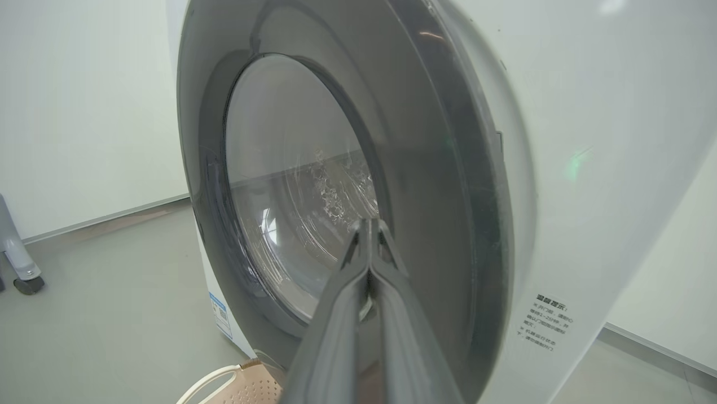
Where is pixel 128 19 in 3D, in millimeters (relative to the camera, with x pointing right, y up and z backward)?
(-679, 541, -813)

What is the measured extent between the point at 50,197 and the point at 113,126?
282 mm

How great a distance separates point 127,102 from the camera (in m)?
0.87

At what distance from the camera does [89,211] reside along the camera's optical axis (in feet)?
2.85

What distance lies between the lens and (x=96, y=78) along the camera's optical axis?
0.80 metres

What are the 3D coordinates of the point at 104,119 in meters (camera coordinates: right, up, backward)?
(-0.788, 0.257, -0.843)

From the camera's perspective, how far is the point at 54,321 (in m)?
0.58

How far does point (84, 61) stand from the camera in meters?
0.77

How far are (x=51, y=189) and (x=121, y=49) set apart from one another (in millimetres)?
465

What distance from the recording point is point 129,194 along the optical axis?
94.8 centimetres

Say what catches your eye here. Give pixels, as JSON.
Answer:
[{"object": "door", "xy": [426, 169]}]

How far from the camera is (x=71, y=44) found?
2.421 ft

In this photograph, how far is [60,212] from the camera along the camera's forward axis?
0.82 metres
